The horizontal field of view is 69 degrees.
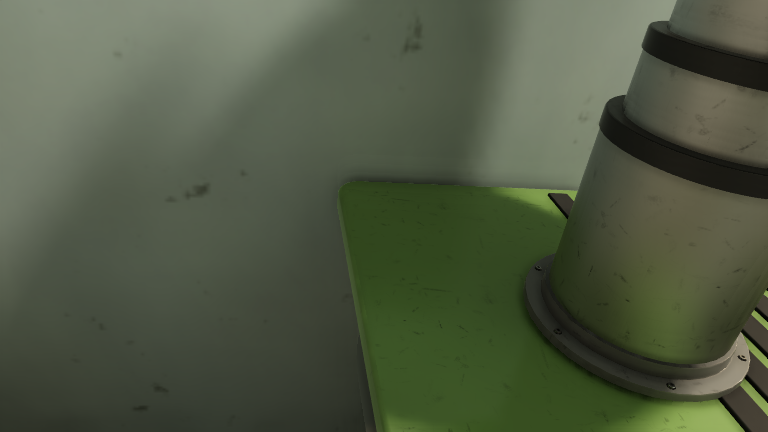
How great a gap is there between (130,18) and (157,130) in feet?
0.400

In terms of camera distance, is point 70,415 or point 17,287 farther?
point 70,415

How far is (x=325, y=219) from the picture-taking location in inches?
28.49

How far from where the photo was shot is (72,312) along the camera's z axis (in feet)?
2.414

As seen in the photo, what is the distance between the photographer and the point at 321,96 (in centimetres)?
63.7

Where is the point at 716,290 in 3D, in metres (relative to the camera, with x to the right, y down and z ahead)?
(0.239, 0.054, 0.399)

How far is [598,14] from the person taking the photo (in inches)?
25.17

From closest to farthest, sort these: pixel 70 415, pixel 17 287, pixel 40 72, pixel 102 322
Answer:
pixel 40 72, pixel 17 287, pixel 102 322, pixel 70 415

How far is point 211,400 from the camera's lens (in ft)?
2.824

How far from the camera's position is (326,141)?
667 millimetres

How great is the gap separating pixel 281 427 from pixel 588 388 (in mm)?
625

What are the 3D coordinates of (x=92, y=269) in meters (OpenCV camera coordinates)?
(-0.371, 0.068, 0.707)

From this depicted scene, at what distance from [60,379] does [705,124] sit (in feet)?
2.785

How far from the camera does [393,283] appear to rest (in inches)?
20.31

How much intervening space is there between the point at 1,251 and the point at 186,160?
0.845 feet

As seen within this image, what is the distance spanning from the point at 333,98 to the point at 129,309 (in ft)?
1.317

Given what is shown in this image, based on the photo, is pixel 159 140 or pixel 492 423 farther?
pixel 159 140

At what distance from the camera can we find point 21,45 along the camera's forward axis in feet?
1.837

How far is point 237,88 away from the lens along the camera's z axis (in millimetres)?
617

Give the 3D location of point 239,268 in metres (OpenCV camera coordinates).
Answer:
(-0.193, 0.070, 0.742)

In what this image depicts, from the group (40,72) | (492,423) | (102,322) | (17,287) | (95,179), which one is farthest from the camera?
(102,322)

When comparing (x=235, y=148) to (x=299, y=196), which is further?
(x=299, y=196)

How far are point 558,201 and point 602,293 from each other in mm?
279
